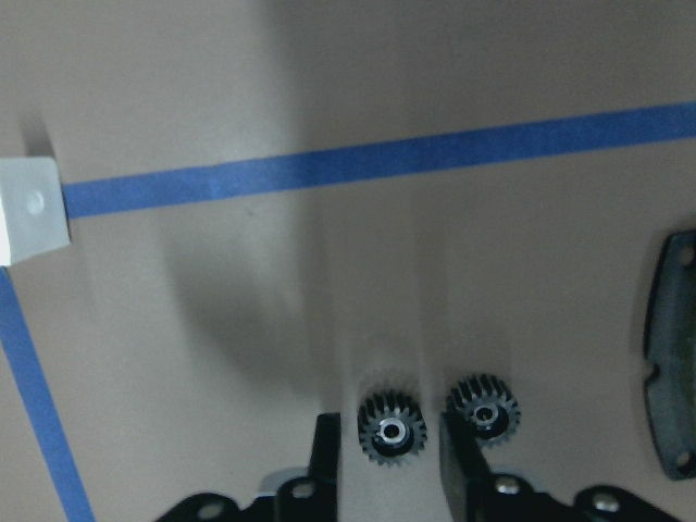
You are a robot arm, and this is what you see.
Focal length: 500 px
Q1. How far does the gear at column 393, row 434 sit from the gripper fingertips in millimeters?
A1. ~5 mm

